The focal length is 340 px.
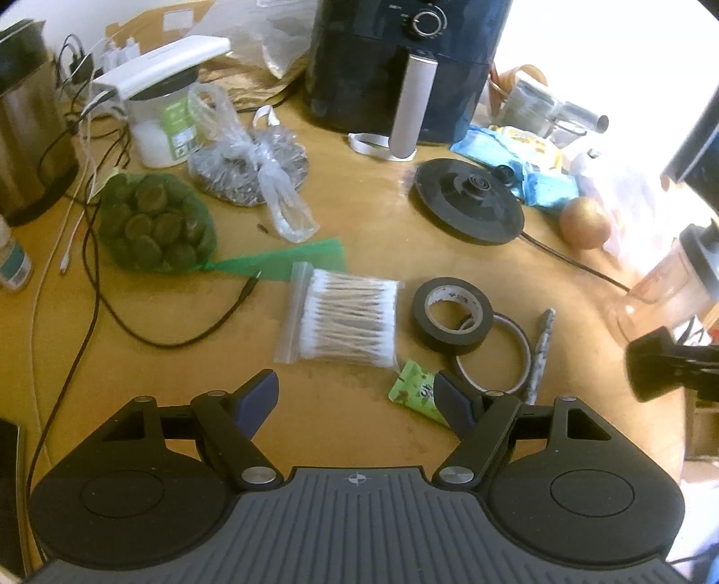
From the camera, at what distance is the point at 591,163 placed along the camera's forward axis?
1.331 feet

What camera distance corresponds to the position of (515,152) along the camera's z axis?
0.44 m

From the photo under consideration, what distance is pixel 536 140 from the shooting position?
1.495 feet

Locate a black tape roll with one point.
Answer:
[452,315]

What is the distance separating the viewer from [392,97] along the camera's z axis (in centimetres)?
36.9

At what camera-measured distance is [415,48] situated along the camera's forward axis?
12.06 inches

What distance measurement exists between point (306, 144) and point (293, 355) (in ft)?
0.97

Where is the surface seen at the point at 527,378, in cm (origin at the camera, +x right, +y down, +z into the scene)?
(15.5, 7.0, 27.2)

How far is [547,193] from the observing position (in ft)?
1.33

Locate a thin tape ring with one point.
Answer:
[492, 355]

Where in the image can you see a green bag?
(155, 223)

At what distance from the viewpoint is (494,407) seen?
0.295 ft

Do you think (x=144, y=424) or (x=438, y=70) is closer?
(x=144, y=424)

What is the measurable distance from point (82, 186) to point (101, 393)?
11.67 inches

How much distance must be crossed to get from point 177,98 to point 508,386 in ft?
1.48

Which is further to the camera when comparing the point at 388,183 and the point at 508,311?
the point at 388,183

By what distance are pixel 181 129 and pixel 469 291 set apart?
36.4cm

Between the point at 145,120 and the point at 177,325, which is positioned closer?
the point at 177,325

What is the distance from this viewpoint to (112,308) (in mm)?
247

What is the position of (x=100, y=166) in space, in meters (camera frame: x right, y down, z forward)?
(-0.355, -0.186, 0.336)

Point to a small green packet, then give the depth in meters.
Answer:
(418, 391), 0.248 meters

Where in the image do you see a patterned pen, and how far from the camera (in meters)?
(542,351), 0.285 meters

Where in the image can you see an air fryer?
(400, 68)
